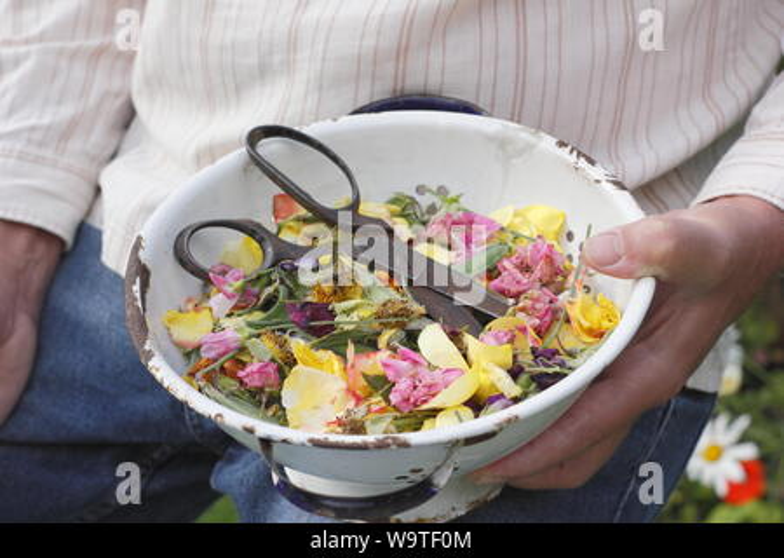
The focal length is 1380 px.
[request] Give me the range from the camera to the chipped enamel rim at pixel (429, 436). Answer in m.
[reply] 0.607 m
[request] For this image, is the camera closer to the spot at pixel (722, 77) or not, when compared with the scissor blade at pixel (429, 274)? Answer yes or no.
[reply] no
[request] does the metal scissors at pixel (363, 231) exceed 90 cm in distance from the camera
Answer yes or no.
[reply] no
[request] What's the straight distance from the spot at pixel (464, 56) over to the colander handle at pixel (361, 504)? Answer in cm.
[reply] 24.7 cm
